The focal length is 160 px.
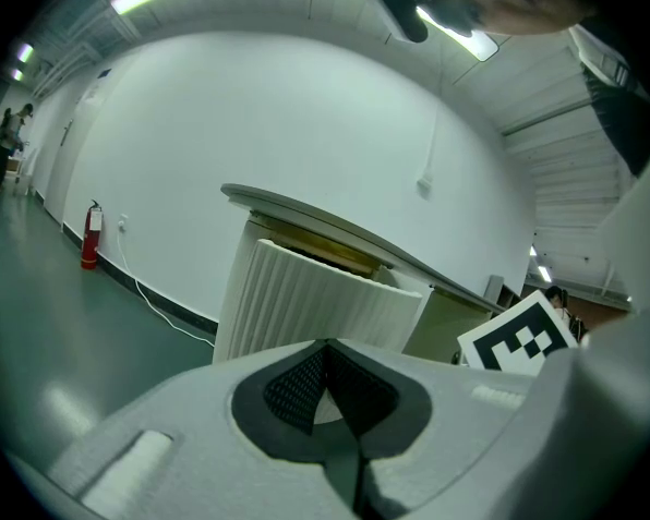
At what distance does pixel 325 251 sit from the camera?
299 millimetres

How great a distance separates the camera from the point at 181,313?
0.774 m

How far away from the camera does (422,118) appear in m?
0.811

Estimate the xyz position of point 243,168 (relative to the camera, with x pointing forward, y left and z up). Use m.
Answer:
(0.741, 0.421, 0.472)

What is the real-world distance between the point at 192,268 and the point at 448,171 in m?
1.697

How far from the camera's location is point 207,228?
754mm

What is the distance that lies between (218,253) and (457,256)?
148.8 cm

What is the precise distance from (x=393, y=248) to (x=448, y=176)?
44.28 inches

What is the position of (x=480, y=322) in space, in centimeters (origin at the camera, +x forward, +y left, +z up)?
(46.8, -60.2, -24.3)

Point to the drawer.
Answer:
[310,298]

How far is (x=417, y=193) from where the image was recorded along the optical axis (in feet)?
2.842

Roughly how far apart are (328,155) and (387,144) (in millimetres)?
368

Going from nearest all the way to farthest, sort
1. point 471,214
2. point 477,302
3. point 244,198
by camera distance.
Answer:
point 244,198
point 477,302
point 471,214

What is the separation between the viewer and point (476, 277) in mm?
1009

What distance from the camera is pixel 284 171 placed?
0.769m

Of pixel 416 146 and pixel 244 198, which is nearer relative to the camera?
pixel 244 198

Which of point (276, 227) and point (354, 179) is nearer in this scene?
point (276, 227)

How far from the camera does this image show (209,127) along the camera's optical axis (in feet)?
2.217
